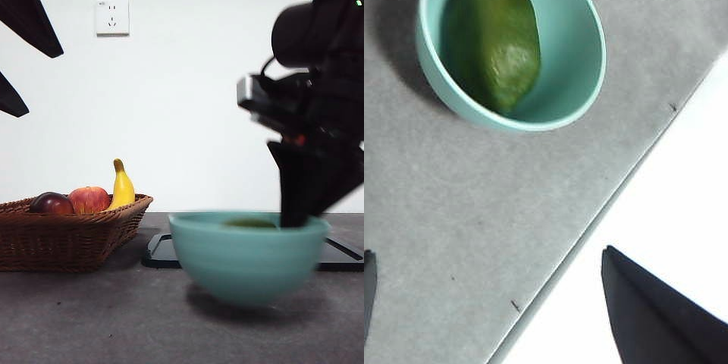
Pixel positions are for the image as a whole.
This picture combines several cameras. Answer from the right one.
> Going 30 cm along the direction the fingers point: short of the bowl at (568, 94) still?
no
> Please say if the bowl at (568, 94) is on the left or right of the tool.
right
